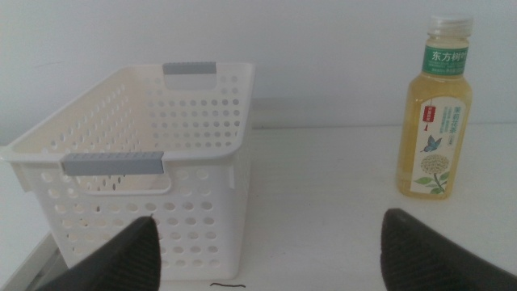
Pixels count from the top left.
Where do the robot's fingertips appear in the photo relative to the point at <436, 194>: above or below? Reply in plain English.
In the photo, the robot's fingertips are below the point at <436, 194>.
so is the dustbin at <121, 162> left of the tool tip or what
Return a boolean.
True
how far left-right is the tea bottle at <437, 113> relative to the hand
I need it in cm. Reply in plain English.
The off-center distance of the tea bottle at <437, 113> from the gripper centerline is 18.4 cm right.
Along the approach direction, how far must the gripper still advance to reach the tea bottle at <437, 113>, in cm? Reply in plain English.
In the gripper's forward direction, the gap from the tips to the tea bottle at <437, 113> measures 27.3 cm.
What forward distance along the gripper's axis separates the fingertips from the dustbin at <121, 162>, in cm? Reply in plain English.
Along the tool axis, the dustbin at <121, 162> sits beyond the tool tip by 12.8 cm.
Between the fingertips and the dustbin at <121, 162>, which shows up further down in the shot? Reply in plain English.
The fingertips are further down in the shot.
